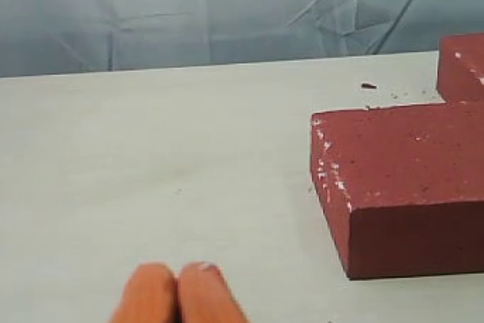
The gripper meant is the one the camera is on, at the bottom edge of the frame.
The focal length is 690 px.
Distance from the claw tips to the brick at (x=463, y=186) is estimated at 30.7 cm.
